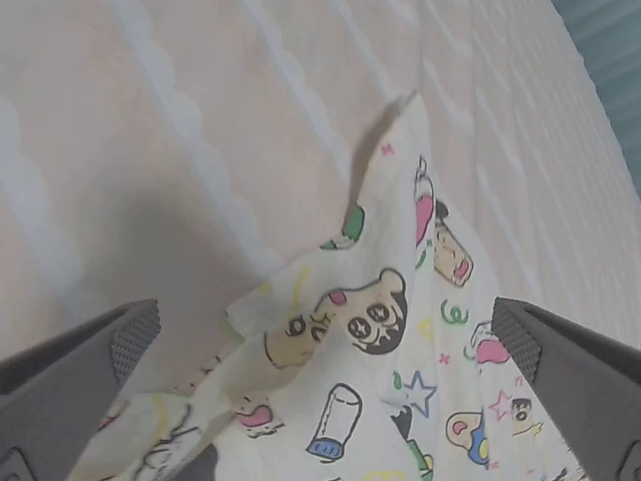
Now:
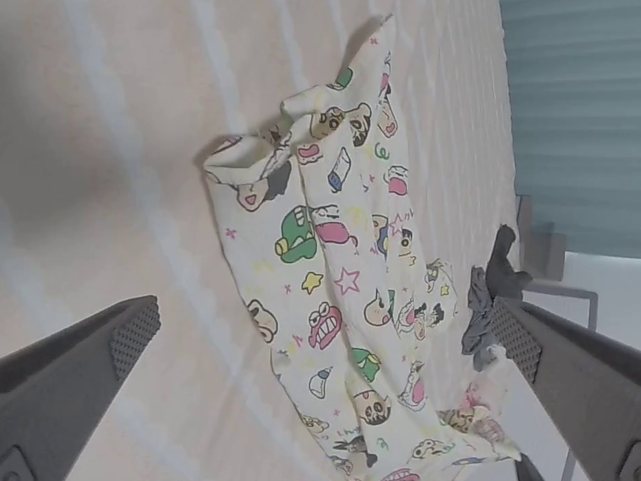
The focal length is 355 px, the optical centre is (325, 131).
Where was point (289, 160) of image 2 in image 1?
[210, 445]
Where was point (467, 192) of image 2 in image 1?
[599, 277]
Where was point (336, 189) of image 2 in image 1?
[333, 457]
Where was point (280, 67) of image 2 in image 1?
[202, 251]
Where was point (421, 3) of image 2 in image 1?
[467, 58]
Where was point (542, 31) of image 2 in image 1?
[623, 40]
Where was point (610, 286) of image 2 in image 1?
out of view
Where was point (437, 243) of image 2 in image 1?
hidden
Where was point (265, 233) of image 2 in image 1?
out of view
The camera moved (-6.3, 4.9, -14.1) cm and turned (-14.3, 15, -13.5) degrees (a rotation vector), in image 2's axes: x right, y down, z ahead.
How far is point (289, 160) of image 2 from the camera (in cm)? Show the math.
Same point in image 1: (210, 445)
Lens distortion: too large to triangulate
Depth by eye ≈ 24.1 cm
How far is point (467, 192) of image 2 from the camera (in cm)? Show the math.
Same point in image 1: (599, 277)
Lens distortion: too large to triangulate
Depth by eye ≈ 75.0 cm
